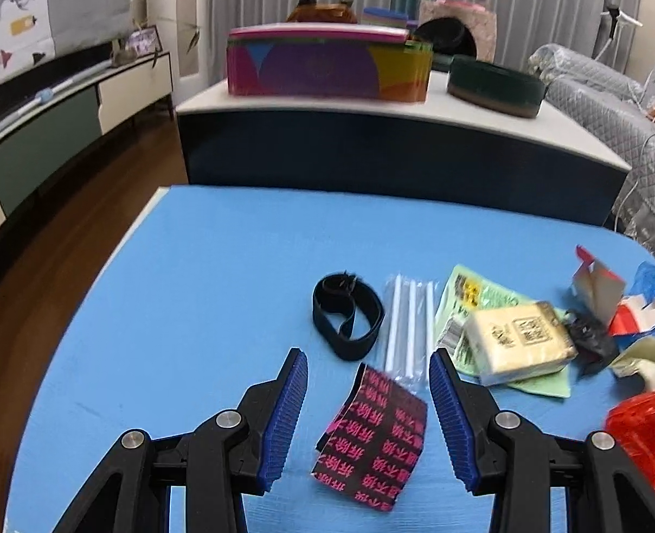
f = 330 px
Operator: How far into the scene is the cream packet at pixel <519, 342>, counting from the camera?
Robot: Around 7.6 in.
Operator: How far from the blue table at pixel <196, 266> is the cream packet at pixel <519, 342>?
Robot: Around 10.5 in.
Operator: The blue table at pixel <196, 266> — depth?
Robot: Around 11.2 in.
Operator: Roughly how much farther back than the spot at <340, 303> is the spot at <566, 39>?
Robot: Around 45.6 in.
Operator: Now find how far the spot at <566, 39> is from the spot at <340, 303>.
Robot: Around 97.1 in.
